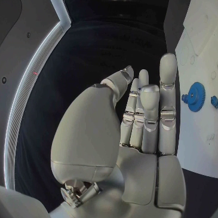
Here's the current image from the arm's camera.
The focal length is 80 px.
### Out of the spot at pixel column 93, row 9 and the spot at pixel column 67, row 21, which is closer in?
the spot at pixel column 93, row 9

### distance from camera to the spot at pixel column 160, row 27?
0.646 metres

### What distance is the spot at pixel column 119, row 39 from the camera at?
0.737 metres

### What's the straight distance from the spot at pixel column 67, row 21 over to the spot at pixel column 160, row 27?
1.434 metres

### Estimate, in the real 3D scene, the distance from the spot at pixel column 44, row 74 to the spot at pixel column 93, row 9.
1.014 metres

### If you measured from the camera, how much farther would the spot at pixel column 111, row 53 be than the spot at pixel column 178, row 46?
0.490 metres

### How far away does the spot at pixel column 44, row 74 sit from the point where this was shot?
0.927 metres

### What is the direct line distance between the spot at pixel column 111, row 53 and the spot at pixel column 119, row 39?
0.179 metres

